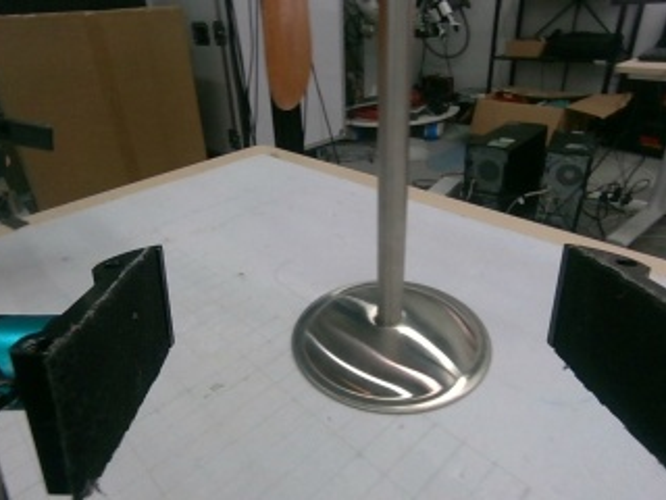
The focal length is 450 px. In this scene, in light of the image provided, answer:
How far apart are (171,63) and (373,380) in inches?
78.66

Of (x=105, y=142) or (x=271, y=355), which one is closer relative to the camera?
(x=271, y=355)

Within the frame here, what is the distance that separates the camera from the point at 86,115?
70.24 inches

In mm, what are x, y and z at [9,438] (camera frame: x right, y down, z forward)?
(-205, 119, 275)

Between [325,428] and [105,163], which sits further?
[105,163]

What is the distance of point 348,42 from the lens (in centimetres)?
304.8

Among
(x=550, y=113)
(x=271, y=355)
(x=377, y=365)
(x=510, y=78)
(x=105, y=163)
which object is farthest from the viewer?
(x=510, y=78)

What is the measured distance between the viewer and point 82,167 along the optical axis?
1.837m

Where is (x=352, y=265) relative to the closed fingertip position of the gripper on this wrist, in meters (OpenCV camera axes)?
(0.015, 0.009, 0.327)

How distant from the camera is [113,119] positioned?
1.849 m

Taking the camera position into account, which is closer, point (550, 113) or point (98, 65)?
point (98, 65)

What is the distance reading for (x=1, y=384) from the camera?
0.206 ft

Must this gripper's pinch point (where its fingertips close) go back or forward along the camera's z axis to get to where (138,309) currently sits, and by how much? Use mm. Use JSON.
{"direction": "back", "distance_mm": 35}

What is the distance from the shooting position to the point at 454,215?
0.528 metres

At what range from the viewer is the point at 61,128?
1.747 meters

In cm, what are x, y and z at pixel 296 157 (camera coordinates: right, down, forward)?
(-6.1, -15.3, 74.6)

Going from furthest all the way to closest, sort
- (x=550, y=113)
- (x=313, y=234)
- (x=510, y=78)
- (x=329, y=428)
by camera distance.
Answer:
(x=510, y=78) → (x=550, y=113) → (x=313, y=234) → (x=329, y=428)

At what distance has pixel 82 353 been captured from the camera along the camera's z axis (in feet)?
0.203

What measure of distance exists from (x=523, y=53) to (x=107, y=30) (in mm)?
2598

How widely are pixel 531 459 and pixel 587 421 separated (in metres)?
0.048

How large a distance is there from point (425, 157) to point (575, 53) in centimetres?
121.5

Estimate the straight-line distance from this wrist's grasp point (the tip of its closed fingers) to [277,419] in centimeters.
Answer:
20.0

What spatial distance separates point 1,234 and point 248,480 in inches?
19.67

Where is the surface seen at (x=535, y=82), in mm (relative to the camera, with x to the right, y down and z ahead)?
(1434, -1188, 3260)

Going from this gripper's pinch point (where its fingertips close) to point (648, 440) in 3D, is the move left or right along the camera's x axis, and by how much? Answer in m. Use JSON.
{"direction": "right", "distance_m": 0.046}

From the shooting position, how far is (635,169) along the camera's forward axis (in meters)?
2.336

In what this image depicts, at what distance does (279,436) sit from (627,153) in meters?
2.938
